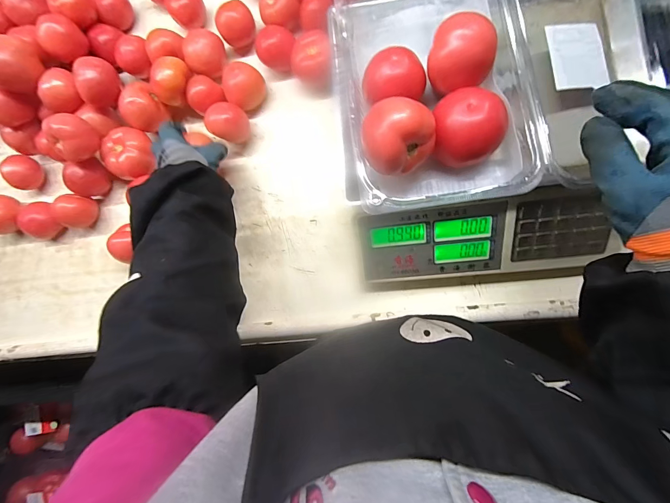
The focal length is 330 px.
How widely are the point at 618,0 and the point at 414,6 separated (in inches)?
9.06

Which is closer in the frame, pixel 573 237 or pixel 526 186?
pixel 526 186

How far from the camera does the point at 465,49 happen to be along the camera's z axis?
0.327m

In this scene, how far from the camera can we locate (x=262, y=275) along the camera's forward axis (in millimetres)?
534

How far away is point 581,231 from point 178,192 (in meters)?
0.494

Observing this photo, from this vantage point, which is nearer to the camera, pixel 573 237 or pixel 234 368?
pixel 234 368

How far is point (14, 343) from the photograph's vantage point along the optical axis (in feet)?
1.922

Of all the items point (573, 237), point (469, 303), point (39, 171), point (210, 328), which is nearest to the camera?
point (210, 328)

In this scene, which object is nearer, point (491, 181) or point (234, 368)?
point (234, 368)

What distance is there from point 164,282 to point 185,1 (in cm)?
48.6

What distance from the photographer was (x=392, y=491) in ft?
0.505

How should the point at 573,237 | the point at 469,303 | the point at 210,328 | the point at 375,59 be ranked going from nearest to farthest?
the point at 210,328, the point at 375,59, the point at 573,237, the point at 469,303

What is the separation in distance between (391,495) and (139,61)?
2.215 ft

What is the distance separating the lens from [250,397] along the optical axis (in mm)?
233

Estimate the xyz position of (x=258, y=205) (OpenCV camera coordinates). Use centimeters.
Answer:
(-12.8, -7.7, 54.7)

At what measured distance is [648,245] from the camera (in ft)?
0.804

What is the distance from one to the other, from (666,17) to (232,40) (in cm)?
56.8

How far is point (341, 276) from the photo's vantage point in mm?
522

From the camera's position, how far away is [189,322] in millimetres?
275

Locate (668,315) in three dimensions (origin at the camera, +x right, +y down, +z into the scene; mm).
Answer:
(239, 46, 235)

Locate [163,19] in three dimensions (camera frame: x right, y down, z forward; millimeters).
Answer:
(-318, -432, 609)

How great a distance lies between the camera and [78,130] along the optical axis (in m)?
0.489

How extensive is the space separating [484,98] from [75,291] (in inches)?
27.02
